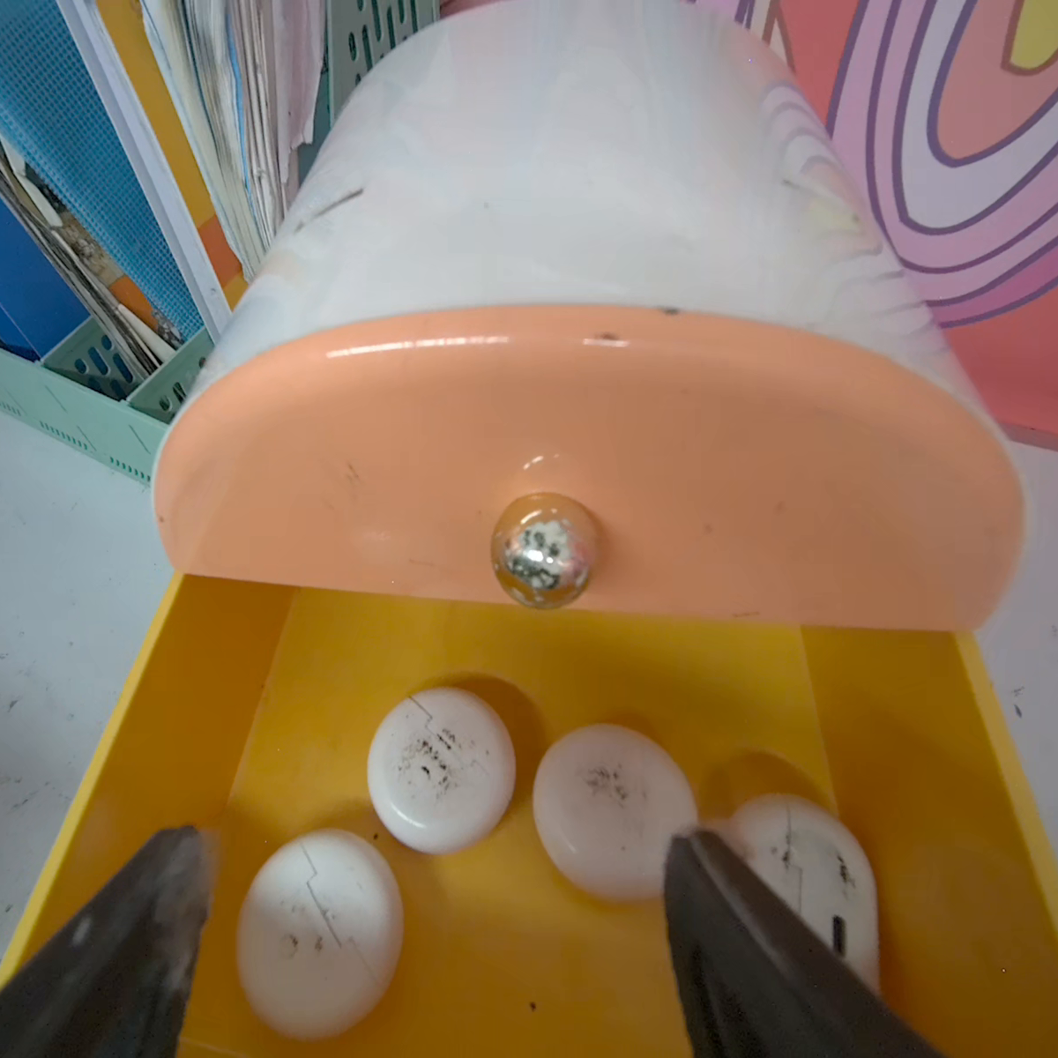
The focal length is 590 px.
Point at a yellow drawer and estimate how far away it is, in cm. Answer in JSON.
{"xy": [913, 733], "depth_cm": 15.9}
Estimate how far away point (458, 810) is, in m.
0.193
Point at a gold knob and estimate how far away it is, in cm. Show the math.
Pixel: (543, 548)
Endpoints: (523, 605), (563, 497)
Span in pixels = sqrt((563 - 523)**2 + (605 - 497)**2) = 115 px
Real span ~ 2.3 cm
Depth = focal length * real span / span in pixels = 590 * 2.3 / 115 = 11.8 cm
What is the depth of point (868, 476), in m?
0.111
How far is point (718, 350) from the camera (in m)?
0.101
